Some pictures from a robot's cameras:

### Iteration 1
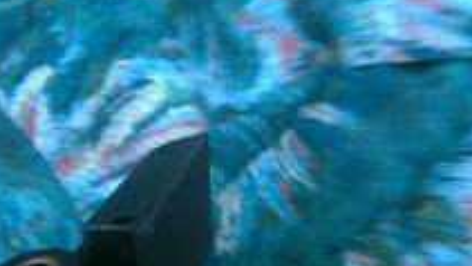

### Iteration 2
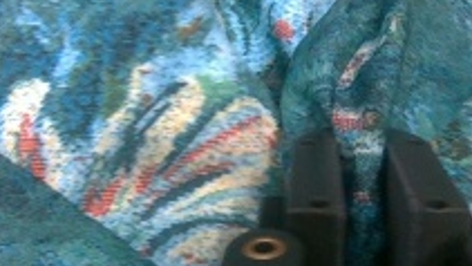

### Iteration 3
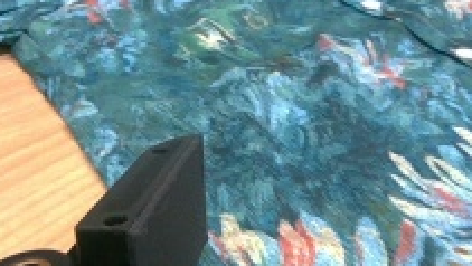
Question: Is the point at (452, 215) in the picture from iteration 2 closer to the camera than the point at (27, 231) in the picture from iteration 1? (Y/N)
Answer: Y

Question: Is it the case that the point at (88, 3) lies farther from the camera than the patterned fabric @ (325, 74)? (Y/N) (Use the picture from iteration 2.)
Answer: Y

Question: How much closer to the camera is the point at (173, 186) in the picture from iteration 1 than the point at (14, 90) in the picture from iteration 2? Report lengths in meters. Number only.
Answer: 0.075

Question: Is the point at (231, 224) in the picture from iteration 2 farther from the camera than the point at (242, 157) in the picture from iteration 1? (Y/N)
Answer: N

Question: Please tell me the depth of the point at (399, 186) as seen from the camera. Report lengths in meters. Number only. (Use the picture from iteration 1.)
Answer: 0.135

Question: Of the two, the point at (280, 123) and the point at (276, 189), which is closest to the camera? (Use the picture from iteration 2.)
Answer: point at (276, 189)

